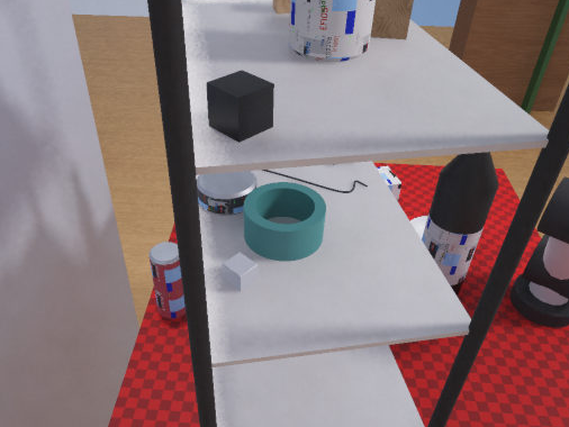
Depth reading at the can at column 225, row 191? I'd estimate 681 millimetres.
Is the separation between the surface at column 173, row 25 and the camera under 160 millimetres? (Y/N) N
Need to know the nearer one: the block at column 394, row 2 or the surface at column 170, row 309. Pretty sure it's the block at column 394, row 2.
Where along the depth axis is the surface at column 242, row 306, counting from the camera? It's 566 millimetres away.
